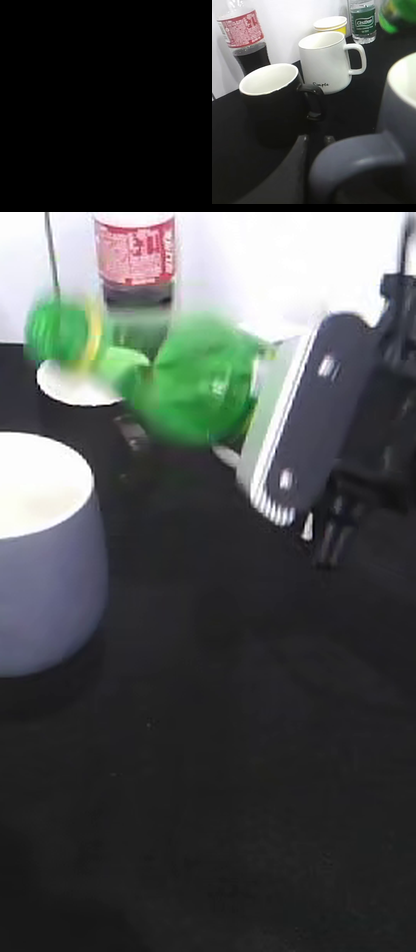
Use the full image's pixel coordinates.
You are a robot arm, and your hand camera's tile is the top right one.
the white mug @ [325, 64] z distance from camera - 13.3 in
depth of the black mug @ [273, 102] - 10.0 in
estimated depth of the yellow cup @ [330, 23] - 17.5 in
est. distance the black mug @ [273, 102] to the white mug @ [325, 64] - 4.9 in
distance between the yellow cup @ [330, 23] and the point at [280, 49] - 4.9 in
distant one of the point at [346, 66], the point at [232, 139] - the point at [346, 66]
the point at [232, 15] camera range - 12.3 in
